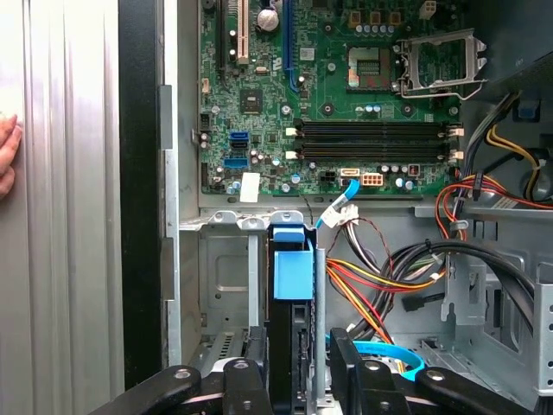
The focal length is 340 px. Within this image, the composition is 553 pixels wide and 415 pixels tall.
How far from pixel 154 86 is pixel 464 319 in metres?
0.288

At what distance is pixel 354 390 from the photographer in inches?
4.20

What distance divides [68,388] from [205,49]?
363mm

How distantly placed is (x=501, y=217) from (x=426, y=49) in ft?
0.544

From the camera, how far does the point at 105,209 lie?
33.9 cm

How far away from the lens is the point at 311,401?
0.643ft

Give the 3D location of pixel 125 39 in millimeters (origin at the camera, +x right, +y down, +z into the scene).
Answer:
(-72, -82, 161)

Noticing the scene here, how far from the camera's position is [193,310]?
0.300m

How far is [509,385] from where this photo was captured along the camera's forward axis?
0.832 ft

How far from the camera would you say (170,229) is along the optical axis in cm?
17.1

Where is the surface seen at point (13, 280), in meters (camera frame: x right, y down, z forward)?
(-0.264, 0.069, 0.339)

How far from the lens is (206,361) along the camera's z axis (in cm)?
26.8

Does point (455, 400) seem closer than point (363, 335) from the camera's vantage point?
Yes

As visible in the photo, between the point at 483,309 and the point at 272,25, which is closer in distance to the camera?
the point at 483,309

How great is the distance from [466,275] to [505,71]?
6.54 inches

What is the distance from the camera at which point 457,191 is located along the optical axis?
1.021 feet

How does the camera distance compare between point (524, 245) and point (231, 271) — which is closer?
point (524, 245)

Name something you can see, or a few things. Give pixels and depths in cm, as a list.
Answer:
- motherboard (346,112): 31.7 cm
- disk (292,277): 18.3 cm
